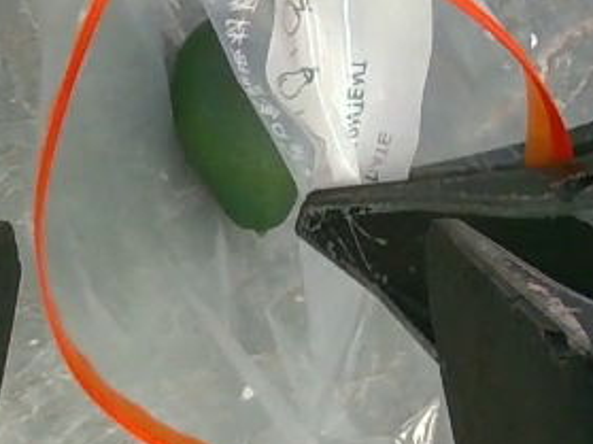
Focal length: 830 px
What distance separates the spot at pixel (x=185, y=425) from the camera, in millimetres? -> 385 millimetres
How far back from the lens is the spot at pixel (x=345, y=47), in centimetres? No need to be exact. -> 20 centimetres
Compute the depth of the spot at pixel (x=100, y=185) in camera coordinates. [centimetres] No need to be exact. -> 36 centimetres
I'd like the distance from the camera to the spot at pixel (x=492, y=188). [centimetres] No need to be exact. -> 18 centimetres
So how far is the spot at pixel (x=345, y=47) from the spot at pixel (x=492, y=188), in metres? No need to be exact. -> 0.05 metres
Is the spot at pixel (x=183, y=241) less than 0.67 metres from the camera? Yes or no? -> yes
